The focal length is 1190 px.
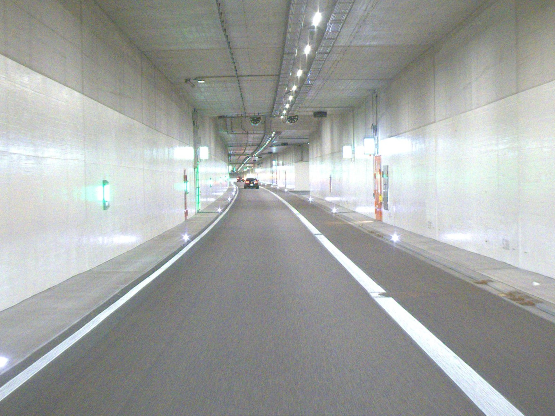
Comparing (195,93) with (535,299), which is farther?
(195,93)

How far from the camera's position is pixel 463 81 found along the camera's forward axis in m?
27.6

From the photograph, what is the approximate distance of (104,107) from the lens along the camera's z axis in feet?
70.9

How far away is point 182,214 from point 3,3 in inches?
1001

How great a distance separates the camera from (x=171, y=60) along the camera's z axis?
33.5 metres

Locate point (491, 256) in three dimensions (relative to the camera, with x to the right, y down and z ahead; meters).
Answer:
(4.12, 0.92, 22.87)

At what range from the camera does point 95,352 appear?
10802mm

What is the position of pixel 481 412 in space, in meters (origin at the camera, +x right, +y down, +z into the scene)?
(1.35, 1.35, 7.90)

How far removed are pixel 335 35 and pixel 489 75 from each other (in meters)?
4.41

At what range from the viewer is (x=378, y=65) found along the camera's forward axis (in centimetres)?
3662

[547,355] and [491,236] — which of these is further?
[491,236]

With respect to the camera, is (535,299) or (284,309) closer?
(284,309)

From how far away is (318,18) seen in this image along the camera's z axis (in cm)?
2563

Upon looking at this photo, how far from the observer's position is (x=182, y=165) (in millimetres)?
40332

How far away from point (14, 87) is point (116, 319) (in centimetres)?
316

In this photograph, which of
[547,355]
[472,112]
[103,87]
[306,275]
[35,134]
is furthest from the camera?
[472,112]

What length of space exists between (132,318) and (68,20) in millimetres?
6637

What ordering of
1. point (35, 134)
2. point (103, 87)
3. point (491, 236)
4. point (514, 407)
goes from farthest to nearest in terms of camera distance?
point (491, 236) → point (103, 87) → point (35, 134) → point (514, 407)

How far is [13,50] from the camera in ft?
47.1

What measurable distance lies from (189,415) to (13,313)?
249 inches

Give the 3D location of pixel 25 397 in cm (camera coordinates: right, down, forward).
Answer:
(-179, 134, 846)

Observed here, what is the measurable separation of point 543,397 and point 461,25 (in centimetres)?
1968

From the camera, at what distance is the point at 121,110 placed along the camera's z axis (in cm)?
2427
